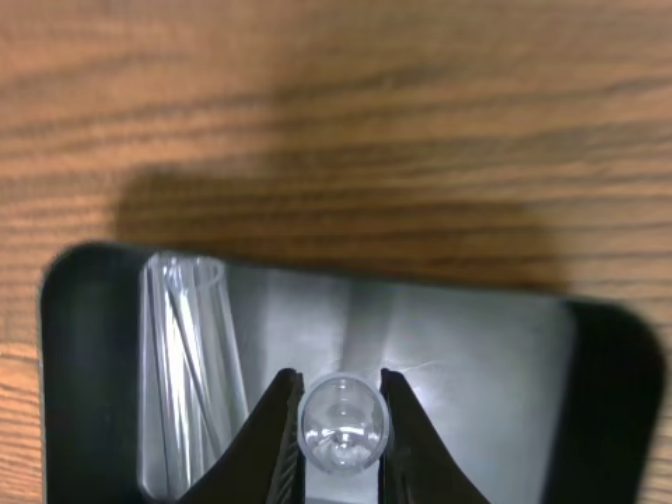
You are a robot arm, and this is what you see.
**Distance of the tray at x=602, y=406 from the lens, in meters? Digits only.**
0.146

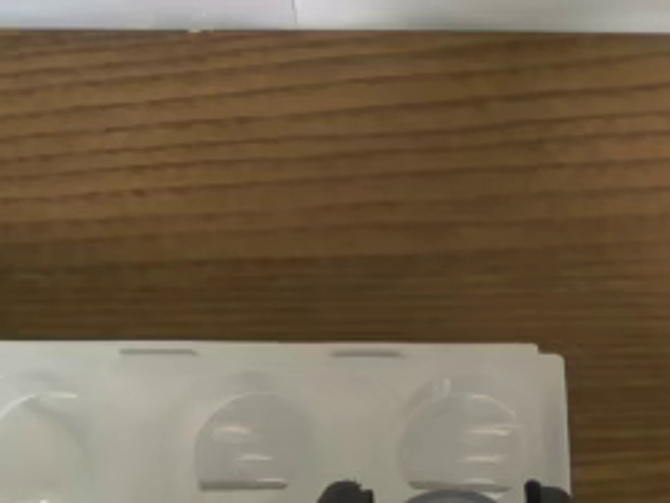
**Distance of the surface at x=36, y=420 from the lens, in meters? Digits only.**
0.135

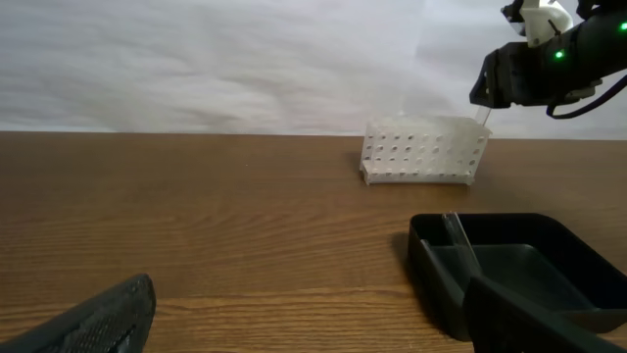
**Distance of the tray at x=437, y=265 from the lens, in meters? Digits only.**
0.297

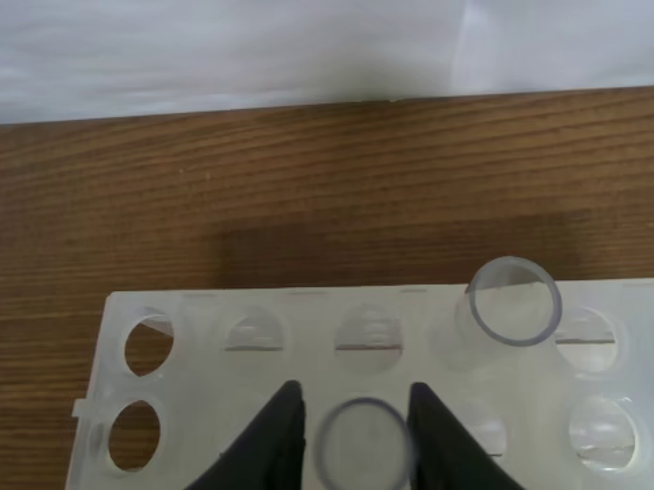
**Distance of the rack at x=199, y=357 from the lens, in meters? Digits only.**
0.125

